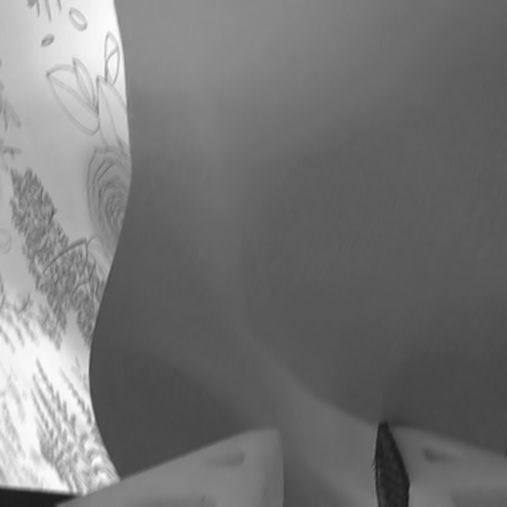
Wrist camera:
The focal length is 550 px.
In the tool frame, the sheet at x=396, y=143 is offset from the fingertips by 0 in right, 2 in up and 0 in forward.
